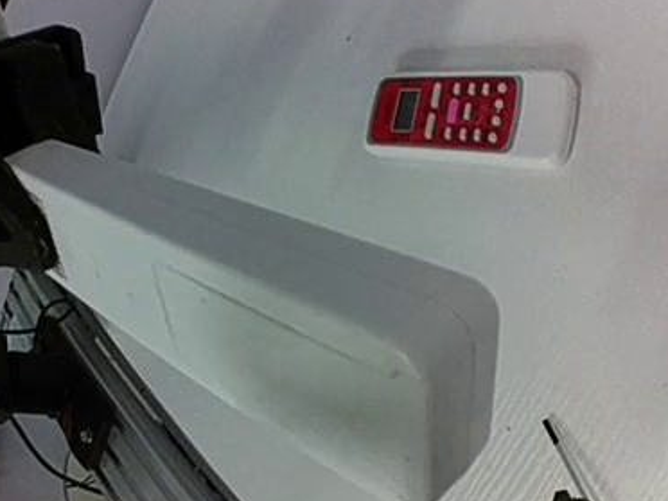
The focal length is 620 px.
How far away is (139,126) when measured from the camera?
1.997 ft

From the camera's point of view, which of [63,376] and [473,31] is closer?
[473,31]

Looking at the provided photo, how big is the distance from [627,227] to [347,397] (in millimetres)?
243

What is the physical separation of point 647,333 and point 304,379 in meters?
0.23

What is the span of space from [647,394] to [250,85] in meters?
0.38

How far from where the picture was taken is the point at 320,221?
0.42m

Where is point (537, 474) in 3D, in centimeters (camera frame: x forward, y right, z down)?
(28.8, 10.3, 11.3)

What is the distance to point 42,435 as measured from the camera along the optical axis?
615mm

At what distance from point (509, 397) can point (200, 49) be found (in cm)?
42.8

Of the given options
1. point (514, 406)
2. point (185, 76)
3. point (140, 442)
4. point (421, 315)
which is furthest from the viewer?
point (185, 76)

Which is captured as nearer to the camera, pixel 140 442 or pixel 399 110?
pixel 399 110

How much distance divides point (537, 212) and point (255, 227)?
0.24 m

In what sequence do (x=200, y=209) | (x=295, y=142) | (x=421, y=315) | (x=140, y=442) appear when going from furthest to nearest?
(x=140, y=442), (x=295, y=142), (x=200, y=209), (x=421, y=315)

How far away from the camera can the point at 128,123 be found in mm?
624

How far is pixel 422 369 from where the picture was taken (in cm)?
7.4

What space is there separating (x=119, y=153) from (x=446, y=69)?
0.40 metres

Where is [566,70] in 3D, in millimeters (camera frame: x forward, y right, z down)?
(315, 129, -98)

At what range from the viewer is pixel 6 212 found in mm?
149

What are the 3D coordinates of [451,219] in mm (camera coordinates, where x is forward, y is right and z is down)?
(349, 67, -17)

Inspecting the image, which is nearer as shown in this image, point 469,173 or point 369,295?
point 369,295

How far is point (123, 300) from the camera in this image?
0.13 m

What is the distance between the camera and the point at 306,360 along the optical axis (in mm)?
89

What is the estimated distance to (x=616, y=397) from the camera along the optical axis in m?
0.27
